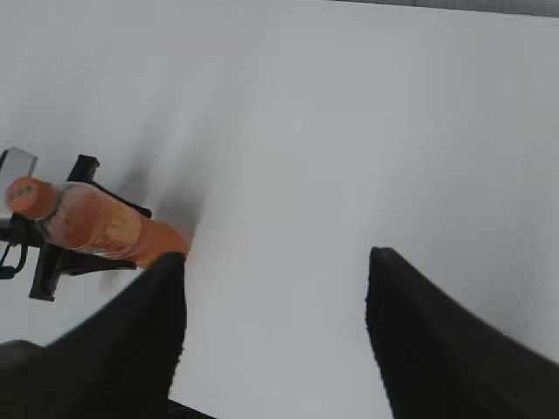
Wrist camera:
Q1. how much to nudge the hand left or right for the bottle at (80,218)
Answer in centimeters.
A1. Left: 16.5 cm.

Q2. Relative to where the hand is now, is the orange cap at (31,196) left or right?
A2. Left.

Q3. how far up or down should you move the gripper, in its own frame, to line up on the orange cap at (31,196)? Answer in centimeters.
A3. Down: 6.7 cm.

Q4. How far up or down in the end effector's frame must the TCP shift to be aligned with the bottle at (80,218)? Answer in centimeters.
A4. Down: 10.0 cm.

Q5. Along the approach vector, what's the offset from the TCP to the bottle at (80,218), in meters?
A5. 0.233 m.

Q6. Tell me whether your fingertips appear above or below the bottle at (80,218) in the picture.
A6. Below.

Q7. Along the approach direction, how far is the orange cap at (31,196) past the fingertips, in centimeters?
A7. 20.7 cm.

